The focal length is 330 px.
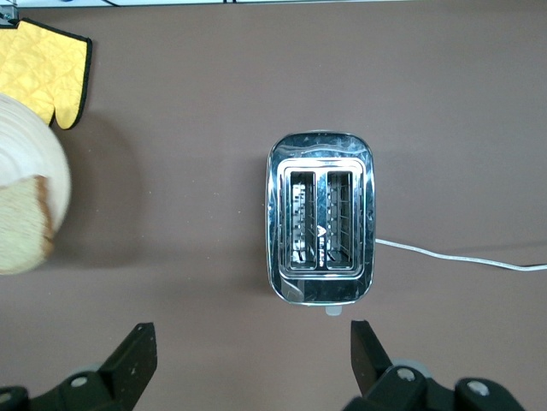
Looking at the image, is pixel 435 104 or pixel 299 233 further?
pixel 435 104

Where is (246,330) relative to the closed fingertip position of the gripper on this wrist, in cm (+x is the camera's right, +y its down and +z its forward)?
(-4.7, 18.7, 49.7)

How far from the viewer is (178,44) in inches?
25.46

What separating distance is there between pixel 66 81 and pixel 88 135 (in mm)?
108

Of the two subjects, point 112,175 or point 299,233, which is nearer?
point 299,233

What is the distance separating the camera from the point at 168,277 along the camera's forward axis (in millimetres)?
662

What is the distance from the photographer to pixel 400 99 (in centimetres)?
63.7

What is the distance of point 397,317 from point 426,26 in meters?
0.566

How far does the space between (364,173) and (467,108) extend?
0.331 meters

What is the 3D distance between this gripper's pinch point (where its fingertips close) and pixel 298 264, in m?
0.330

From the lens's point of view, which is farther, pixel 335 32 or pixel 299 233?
pixel 335 32

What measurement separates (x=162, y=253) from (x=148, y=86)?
1.084 feet

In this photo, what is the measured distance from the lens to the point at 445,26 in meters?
0.630

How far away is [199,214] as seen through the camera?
65.6 centimetres

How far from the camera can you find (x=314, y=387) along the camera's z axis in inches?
26.04

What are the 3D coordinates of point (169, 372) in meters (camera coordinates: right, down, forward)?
(-0.216, 0.338, 0.669)

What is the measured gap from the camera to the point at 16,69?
63.4cm

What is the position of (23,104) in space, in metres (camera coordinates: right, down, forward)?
(-0.446, -0.180, 0.580)

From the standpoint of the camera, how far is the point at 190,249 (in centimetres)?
65.9

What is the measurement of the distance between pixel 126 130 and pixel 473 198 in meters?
0.695

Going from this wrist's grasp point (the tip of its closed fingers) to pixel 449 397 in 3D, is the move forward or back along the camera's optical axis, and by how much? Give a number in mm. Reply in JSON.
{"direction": "back", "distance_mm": 64}

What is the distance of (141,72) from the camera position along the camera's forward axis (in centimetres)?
65.0

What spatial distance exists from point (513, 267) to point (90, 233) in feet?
2.753

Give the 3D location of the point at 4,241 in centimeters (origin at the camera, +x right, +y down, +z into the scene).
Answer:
(-42.3, 5.3, 51.1)

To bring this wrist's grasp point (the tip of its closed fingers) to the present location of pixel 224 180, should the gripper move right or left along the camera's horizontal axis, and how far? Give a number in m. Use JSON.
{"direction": "left", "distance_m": 0.090}
